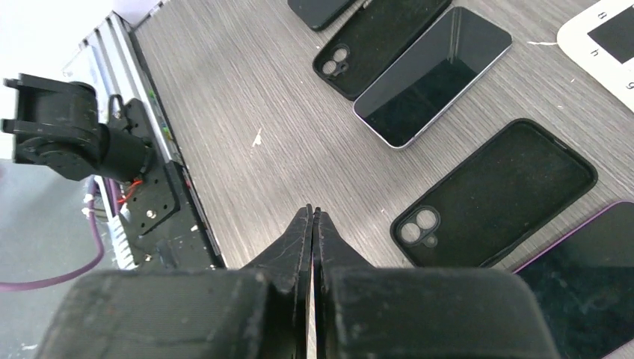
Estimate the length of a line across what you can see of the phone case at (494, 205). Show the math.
True size ≈ 7.6 cm
Edges: (461, 163), (522, 240)
Apparent size = sqrt((522 - 461)^2 + (240 - 163)^2) = 98 px
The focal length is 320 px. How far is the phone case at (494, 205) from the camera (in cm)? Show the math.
Distance from the camera = focal length * true size / apparent size = 320 * 7.6 / 98 = 24.8 cm
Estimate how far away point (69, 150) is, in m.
0.317
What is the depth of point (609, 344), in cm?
21.3
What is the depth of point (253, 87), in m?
0.396
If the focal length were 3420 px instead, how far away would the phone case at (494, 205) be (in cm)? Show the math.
Distance from the camera = focal length * true size / apparent size = 3420 * 7.6 / 98 = 265.2 cm
